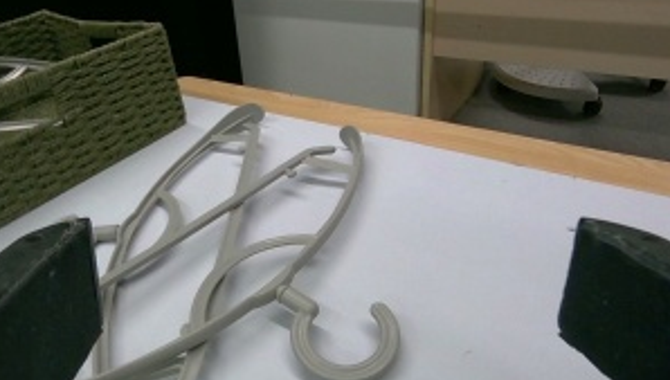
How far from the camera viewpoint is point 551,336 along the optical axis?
0.983 feet

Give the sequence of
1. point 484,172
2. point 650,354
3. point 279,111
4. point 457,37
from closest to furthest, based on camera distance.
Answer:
point 650,354 → point 484,172 → point 279,111 → point 457,37

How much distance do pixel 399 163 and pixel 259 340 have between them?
0.778ft

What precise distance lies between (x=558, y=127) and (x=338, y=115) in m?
1.417

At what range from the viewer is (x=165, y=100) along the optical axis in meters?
0.550

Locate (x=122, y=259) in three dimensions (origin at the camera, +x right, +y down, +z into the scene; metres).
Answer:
(-0.169, 0.056, 0.373)

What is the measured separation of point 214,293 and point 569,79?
1.822m

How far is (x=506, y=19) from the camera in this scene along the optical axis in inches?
55.80

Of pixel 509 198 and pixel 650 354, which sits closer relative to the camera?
pixel 650 354

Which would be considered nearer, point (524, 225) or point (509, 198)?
point (524, 225)

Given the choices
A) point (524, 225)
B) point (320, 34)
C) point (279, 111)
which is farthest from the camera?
point (320, 34)

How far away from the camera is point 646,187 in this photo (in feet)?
1.443

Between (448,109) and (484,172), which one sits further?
(448,109)

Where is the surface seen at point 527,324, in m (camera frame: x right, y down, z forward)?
(0.116, 0.082, 0.308)

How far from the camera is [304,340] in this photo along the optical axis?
0.951ft

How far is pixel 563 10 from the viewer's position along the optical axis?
1.339 meters

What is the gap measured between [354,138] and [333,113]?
13.7 cm

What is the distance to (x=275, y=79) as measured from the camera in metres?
1.867

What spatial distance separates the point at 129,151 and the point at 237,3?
1.405 m

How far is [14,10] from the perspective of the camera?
3.656ft

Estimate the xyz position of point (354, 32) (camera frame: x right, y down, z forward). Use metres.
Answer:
(0.058, -0.515, 1.630)

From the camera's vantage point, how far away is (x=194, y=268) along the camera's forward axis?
36.5 cm

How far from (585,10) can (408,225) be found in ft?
3.885
